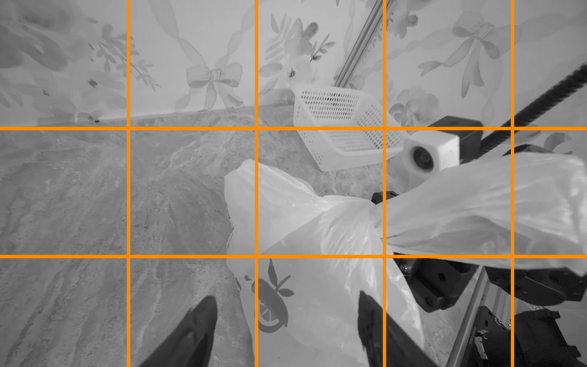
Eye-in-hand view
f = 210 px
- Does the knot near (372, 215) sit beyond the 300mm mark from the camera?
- No.
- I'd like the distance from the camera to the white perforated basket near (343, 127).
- Around 730mm.
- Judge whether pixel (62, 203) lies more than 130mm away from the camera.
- Yes.
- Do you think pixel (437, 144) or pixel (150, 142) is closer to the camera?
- Pixel (437, 144).
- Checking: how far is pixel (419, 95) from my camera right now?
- Around 647mm.
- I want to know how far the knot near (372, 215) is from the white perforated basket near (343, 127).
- Around 639mm.
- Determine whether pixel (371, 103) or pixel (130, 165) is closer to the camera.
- Pixel (130, 165).
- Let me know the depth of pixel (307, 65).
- Around 670mm.
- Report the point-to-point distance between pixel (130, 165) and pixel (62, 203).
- Around 106mm.
